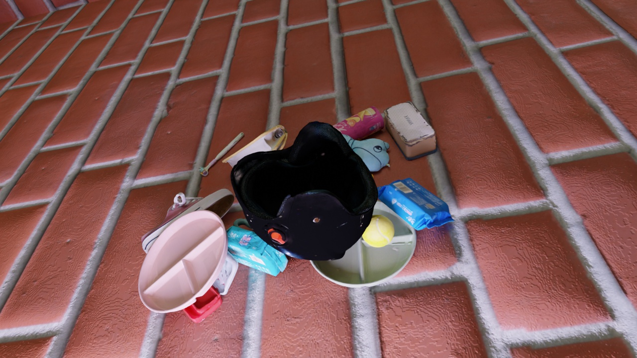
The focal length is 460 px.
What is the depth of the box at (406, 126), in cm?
117.0
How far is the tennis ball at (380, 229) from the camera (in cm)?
91.1
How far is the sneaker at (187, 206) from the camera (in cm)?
108.9
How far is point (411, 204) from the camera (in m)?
0.938
